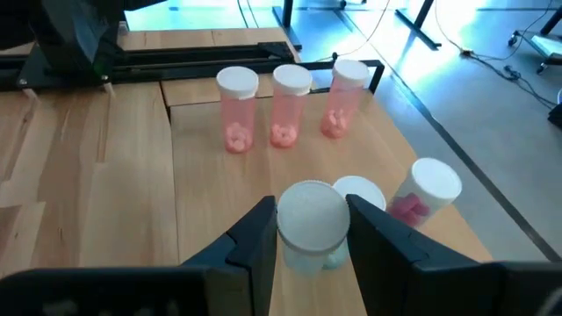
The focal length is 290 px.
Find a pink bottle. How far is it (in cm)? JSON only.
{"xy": [237, 78], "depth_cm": 18.1}
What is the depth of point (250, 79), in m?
0.18
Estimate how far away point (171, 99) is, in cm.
46.9
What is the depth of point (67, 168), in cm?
36.0
